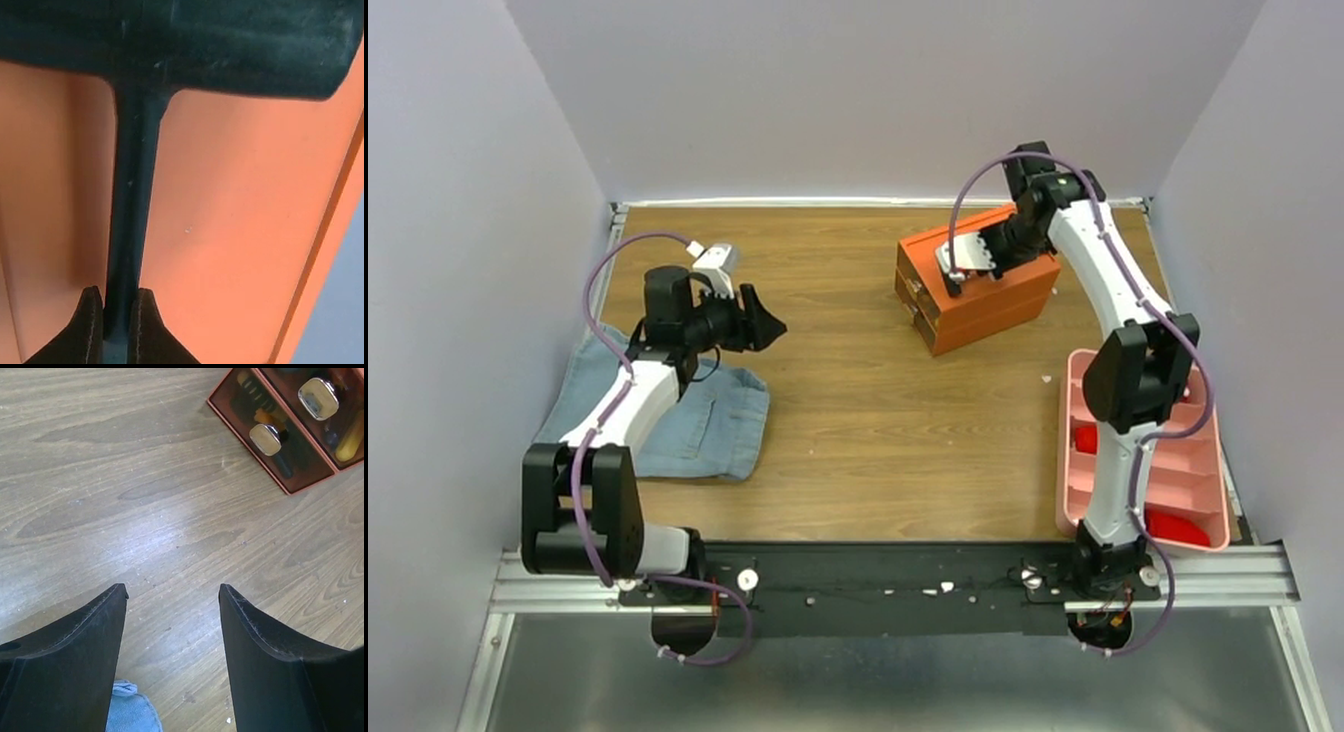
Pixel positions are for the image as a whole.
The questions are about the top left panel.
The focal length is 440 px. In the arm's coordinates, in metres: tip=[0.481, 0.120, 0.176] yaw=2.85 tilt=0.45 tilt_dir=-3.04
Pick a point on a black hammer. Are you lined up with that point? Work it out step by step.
Black hammer: pixel (150, 15)
Spot straight below the gripper: (109, 275)
Offset right in the image ≈ 0.004 m
Offset up in the image ≈ 0.090 m
Image right, in the arm's axes = (cos(yaw), sin(yaw)) = (cos(2.85), sin(2.85)) = (-0.958, 0.287)
Image up, in the arm's axes = (-sin(yaw), cos(yaw)) = (-0.287, -0.958)
Move = offset right × image right + offset up × image up = 0.004 × (-0.958, 0.287) + 0.090 × (-0.287, -0.958) = (-0.030, -0.085) m
New position = tip + move = (0.481, 0.120) + (-0.030, -0.085) = (0.451, 0.035) m
Distance to move = √((-0.030)² + (-0.085)²) = 0.090 m
Lined up (within 0.02 m)? 0.090 ≥ 0.02, so no
